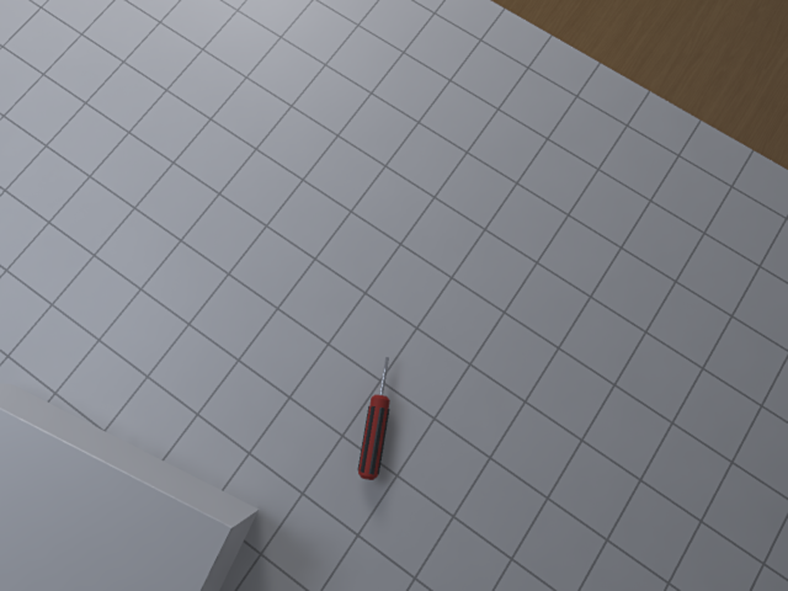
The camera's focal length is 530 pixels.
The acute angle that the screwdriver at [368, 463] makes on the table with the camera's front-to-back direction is 10 deg.
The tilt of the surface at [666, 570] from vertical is 90 deg.
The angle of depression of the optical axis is 77 deg.
